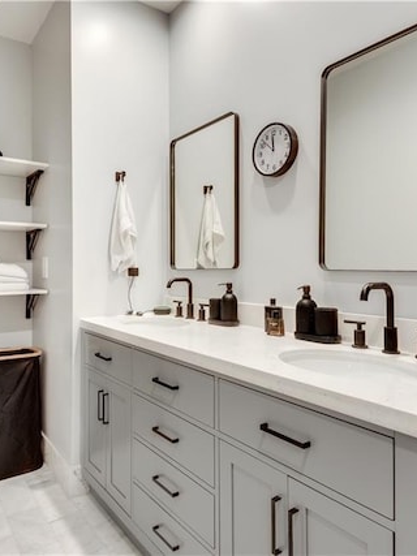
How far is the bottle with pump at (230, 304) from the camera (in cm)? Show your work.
Endpoints: (228, 282), (230, 326)
Physical span ≈ 21.3 cm
Apparent span = √((230 − 228)² + (326 − 282)²) = 44 px
Focal length ≈ 400 px
Distance from the camera = focal length × physical span / apparent span = 400 × 21.3 / 44 = 193.6 cm
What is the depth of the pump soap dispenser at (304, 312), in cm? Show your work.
Endpoints: (307, 285), (303, 339)
Physical span ≈ 20.9 cm
Apparent span = √((307 − 303)² + (339 − 285)²) = 54 px
Distance from the camera = focal length × physical span / apparent span = 400 × 20.9 / 54 = 154.8 cm
